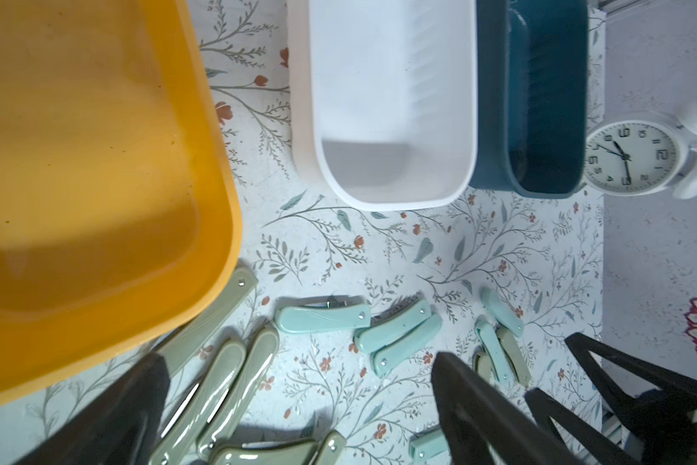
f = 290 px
How far does the hand have to reach forward to get level with the yellow plastic box at (80, 218)?
It's 0.097 meters.

Give the horizontal offset in the image from the fingertips to the yellow plastic box at (80, 218).
0.143 meters to the left or so.

